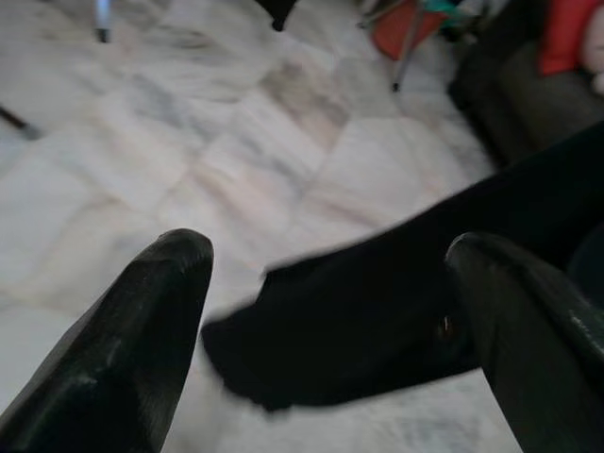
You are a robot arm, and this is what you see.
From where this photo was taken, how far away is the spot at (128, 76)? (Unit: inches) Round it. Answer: 35 in.
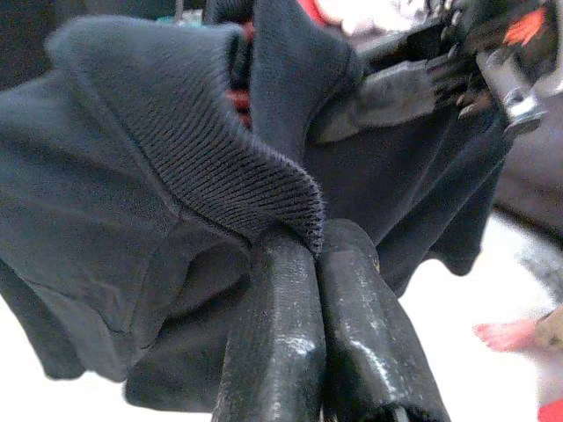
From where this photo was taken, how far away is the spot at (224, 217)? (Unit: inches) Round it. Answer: 3 in.
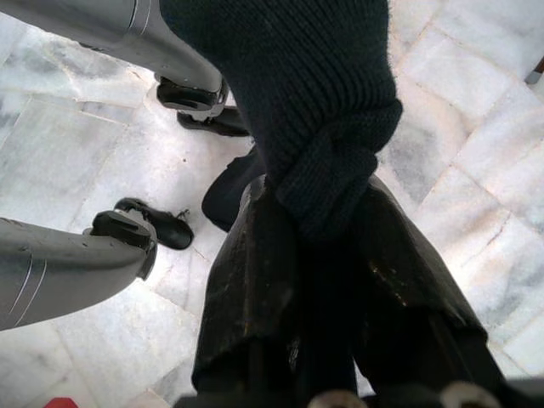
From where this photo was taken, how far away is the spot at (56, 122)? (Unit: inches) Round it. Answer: 30 in.
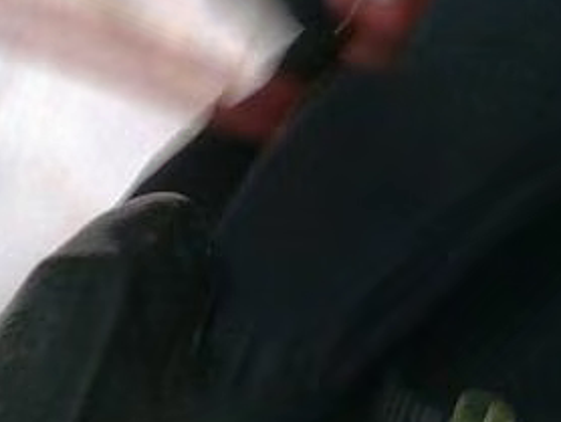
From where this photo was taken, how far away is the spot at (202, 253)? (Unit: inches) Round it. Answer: 4 in.
